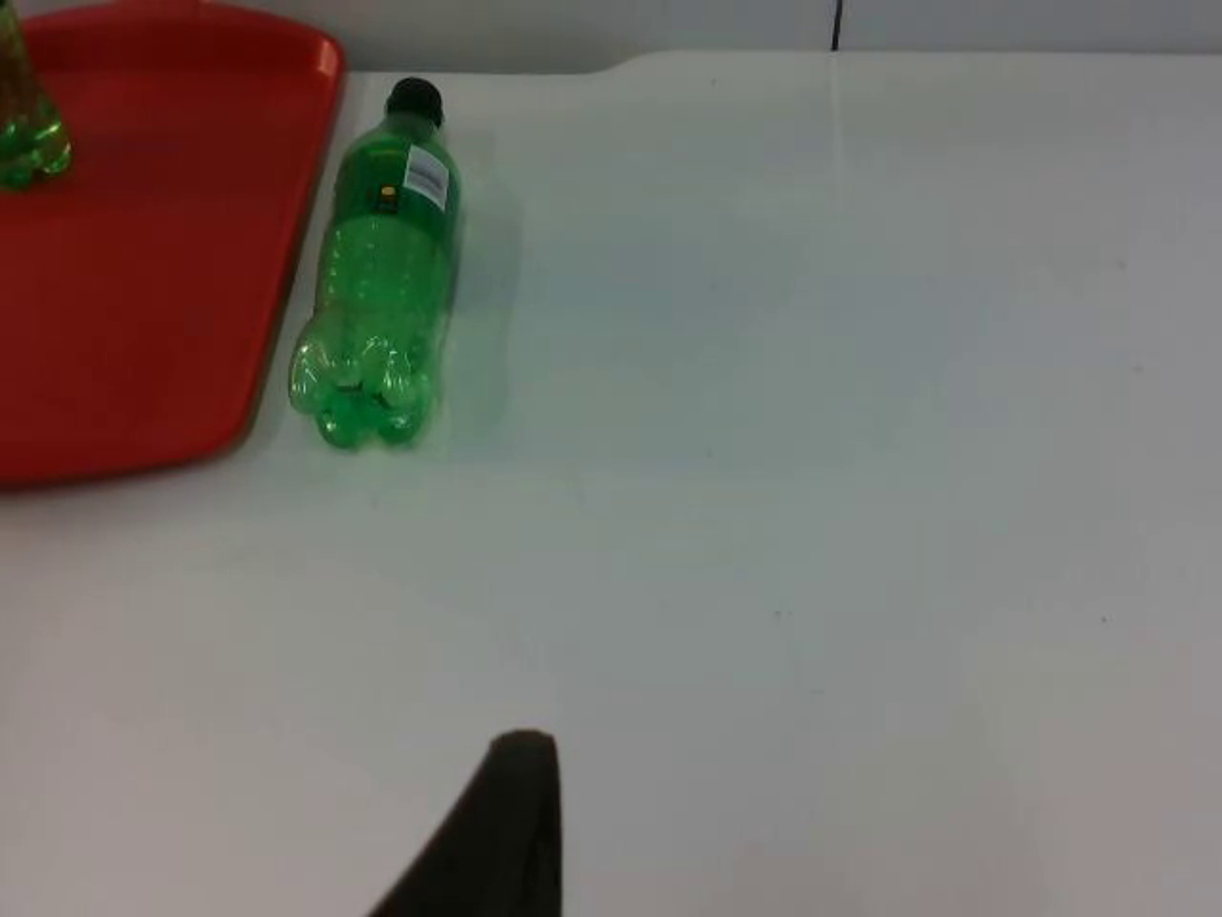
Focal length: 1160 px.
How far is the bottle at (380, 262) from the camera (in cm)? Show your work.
Actual span ≈ 5.9 cm
Edges: (321, 254), (452, 272)
Span in pixels = √((452 − 321)² + (272 − 254)²) = 132 px
Depth = focal length × actual span ÷ span in pixels = 1160 × 5.9 ÷ 132 = 51.8 cm
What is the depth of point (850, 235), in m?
0.599
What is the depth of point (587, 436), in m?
0.515
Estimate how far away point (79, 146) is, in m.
0.669
